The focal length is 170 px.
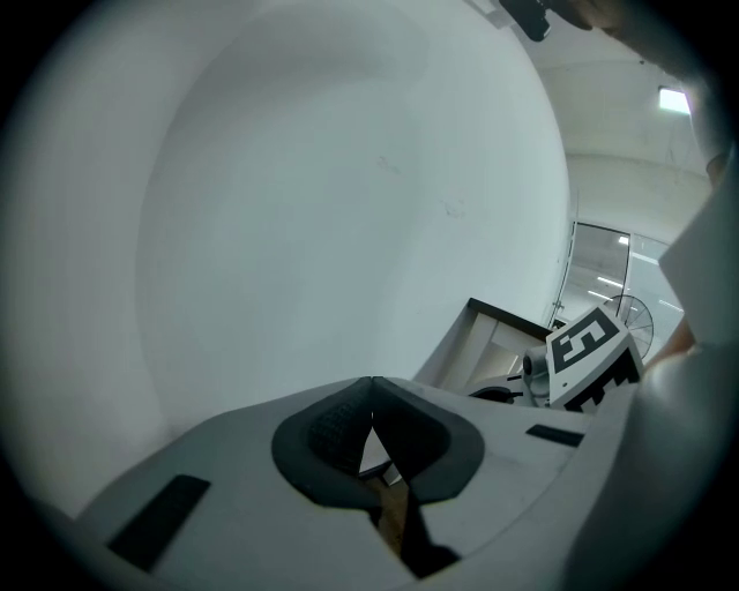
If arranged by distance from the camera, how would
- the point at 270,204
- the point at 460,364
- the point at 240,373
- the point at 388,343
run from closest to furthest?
the point at 270,204, the point at 240,373, the point at 388,343, the point at 460,364

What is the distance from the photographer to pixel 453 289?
335mm

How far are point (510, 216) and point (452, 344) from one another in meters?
0.380

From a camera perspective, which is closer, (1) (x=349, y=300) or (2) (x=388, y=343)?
(1) (x=349, y=300)

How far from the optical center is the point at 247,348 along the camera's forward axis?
186 millimetres

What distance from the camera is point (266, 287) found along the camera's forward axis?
181mm

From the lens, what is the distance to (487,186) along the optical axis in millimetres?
301

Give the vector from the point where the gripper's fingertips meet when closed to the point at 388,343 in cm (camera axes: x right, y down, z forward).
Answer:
(2.3, 3.1, 18.1)

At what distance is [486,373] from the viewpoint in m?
0.394

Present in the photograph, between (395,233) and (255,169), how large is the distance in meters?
0.188

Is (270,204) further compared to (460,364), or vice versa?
(460,364)

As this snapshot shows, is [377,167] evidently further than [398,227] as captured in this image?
No

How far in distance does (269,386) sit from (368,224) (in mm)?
262

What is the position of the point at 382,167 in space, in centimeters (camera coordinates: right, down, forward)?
(1.6, -16.5, 19.8)

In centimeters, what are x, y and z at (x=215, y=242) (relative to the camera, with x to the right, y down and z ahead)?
(-16.1, -5.3, 14.2)

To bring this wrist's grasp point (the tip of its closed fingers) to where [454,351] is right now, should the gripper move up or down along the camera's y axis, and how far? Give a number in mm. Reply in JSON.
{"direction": "down", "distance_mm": 94}

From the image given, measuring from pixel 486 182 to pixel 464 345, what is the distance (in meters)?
0.387

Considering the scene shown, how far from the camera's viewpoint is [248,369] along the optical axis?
192 mm

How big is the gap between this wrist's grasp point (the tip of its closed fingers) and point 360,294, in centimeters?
14.2

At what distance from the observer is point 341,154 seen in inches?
6.72

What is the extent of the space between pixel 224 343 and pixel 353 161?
0.271m

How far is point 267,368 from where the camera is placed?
20.4 cm

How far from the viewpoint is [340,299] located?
0.227 meters

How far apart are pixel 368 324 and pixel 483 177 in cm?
37.9

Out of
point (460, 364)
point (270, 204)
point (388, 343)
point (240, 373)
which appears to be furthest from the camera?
point (460, 364)

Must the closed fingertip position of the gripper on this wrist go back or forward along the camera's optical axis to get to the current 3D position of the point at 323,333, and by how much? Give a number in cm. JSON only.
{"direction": "forward", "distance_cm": 11.9}

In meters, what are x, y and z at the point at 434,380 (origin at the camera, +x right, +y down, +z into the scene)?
(0.164, 0.220, 0.403)
